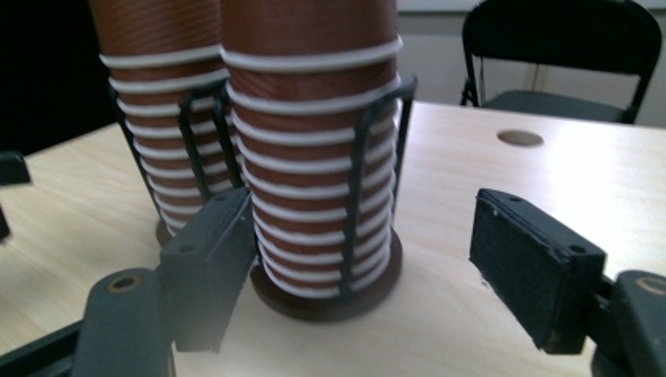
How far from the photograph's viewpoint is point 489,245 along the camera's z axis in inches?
3.63

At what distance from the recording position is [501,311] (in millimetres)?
200

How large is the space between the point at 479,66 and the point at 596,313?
1448mm

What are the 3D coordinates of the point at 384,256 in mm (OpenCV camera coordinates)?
(33, 42, 213)

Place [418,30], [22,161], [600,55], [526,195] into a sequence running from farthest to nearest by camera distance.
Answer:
1. [418,30]
2. [600,55]
3. [526,195]
4. [22,161]

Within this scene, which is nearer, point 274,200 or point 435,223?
point 274,200

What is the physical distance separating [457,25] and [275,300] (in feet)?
4.687

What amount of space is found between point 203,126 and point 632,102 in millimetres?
1099

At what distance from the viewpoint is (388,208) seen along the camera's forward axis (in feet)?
0.648

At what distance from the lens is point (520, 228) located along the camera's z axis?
0.261 feet

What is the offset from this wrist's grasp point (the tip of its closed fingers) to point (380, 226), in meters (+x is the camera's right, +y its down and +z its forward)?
(0.019, 0.013, 0.084)

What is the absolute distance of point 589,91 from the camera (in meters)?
1.253

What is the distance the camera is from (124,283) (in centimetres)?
6.4

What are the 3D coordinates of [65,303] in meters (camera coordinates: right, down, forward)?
(-0.182, 0.078, 0.231)

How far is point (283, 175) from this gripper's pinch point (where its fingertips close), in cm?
6.1

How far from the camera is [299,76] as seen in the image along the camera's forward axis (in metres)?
0.138

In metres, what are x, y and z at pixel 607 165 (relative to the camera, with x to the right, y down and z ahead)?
(0.271, -0.023, 0.333)

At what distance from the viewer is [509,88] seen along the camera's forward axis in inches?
52.93

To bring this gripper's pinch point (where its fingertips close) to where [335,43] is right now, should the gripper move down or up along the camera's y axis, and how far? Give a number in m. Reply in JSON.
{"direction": "up", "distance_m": 0.066}

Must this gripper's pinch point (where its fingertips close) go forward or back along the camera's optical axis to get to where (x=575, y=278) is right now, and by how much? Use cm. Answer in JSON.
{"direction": "back", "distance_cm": 4.5}

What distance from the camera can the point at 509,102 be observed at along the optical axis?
3.592 ft

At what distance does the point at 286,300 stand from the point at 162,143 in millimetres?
122

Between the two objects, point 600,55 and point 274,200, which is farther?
point 600,55

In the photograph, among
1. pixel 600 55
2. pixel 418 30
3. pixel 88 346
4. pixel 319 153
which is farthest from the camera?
pixel 418 30

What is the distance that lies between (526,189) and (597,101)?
50.79 inches

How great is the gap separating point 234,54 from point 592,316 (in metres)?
0.150

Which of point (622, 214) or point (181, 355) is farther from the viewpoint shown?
point (622, 214)
